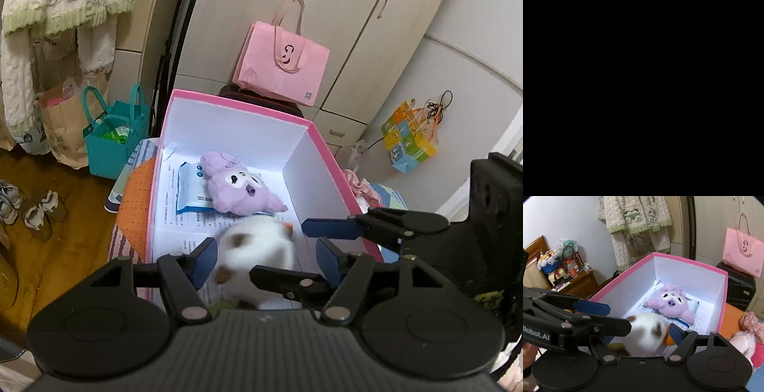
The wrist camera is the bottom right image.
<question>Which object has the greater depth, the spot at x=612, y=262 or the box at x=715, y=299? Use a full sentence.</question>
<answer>Of the two, the spot at x=612, y=262 and the box at x=715, y=299, the farther is the spot at x=612, y=262.</answer>
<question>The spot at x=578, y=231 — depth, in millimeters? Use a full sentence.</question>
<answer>In camera coordinates, the spot at x=578, y=231 has a depth of 935 millimeters.</answer>
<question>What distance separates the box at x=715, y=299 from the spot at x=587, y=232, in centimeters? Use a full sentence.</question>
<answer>The spot at x=587, y=232 lies at a distance from the box at x=715, y=299 of about 136.2 centimeters.</answer>
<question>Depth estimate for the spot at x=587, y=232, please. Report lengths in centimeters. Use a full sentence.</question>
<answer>The estimated depth of the spot at x=587, y=232 from the camera is 102.0 centimeters.</answer>
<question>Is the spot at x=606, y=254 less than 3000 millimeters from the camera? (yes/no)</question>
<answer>yes</answer>
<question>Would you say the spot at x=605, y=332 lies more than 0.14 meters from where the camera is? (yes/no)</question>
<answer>no</answer>
